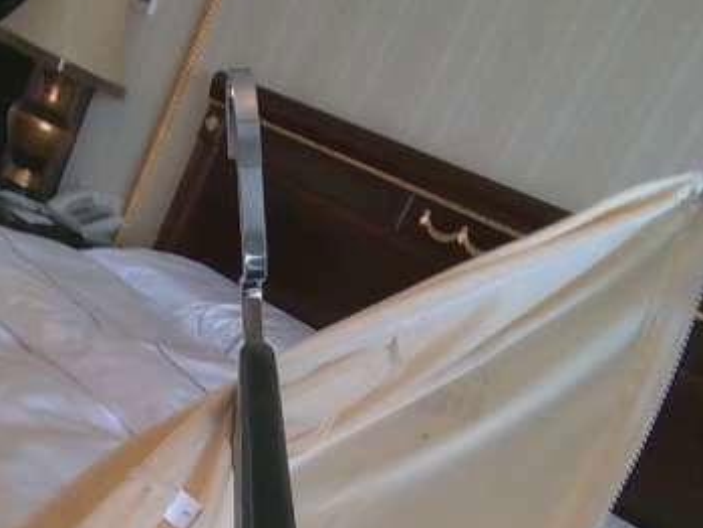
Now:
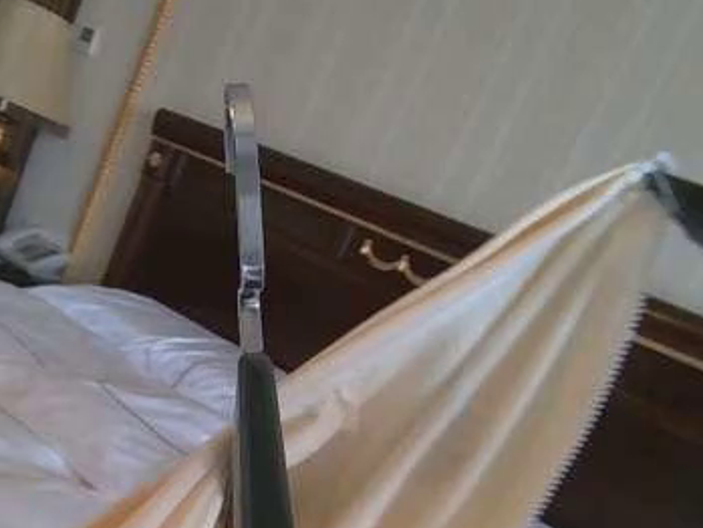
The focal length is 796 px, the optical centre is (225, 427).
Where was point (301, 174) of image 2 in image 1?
[360, 141]
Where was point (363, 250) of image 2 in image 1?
[422, 220]
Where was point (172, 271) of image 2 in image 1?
[225, 237]
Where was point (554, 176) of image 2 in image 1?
[626, 148]
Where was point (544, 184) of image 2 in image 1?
[615, 156]
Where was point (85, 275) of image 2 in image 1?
[138, 239]
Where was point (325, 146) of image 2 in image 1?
[386, 112]
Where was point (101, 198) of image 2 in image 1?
[155, 162]
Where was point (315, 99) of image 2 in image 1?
[377, 64]
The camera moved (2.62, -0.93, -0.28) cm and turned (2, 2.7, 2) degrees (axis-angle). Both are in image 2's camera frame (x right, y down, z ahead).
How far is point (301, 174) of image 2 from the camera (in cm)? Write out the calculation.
Match in image 1: (360, 141)
Lens distortion: small
With the camera's turn undone = (360, 141) rotated by (-2, -2.7, -2) degrees = (311, 170)
Parallax in x = 311 - 301 = 10 px
Pixels from centre = 311 - 225 = 86 px
Depth = (focal length * move right - pixels from centre * move ahead) / parallax = (796 * 2.62 - 86 * (-0.28)) / 10 = (2085.52 - (-24.08)) / 10 = 2109.6 / 10 = 211.0 cm
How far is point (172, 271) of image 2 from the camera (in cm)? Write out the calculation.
Match in image 1: (225, 237)
Lens distortion: small
With the camera's turn undone = (225, 237) rotated by (-2, -2.7, -2) degrees = (181, 267)
Parallax in x = 181 - 172 = 9 px, too small to triangulate
Depth by eye ~ 234.2 cm
